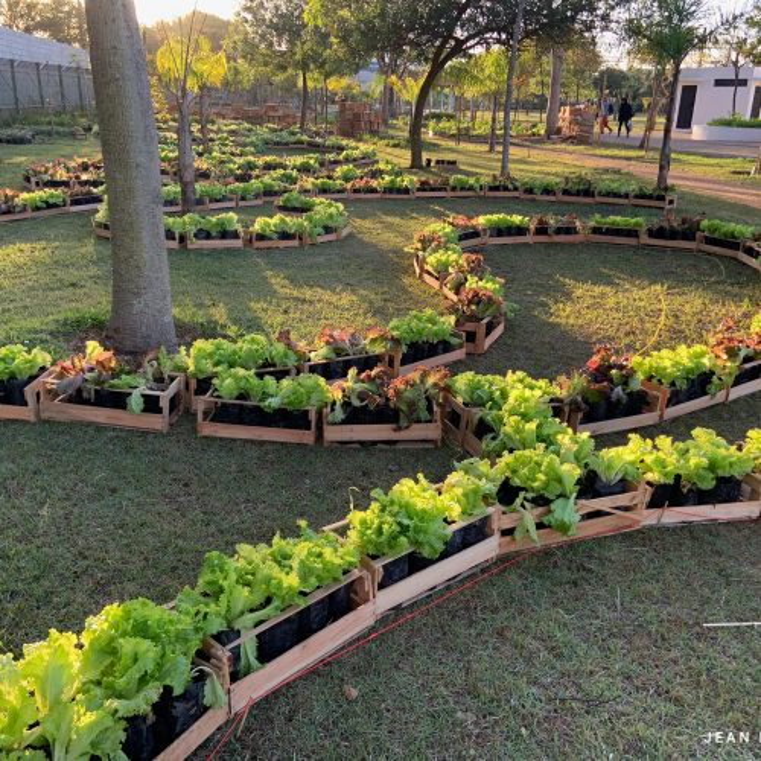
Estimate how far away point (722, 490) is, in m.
4.71
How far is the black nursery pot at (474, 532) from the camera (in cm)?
412.1
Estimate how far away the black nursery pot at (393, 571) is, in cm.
378.1
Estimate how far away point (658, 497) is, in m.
4.65
